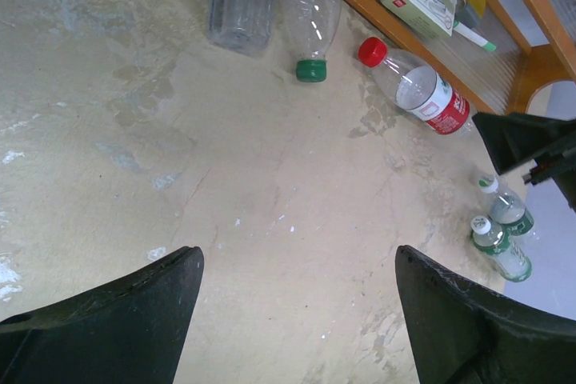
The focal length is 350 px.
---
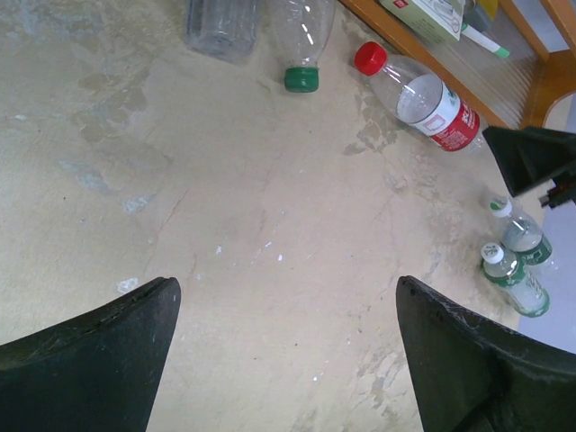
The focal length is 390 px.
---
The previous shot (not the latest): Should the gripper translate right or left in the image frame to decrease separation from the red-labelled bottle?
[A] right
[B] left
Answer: [A] right
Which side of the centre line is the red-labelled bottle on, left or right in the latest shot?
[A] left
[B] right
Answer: [B] right
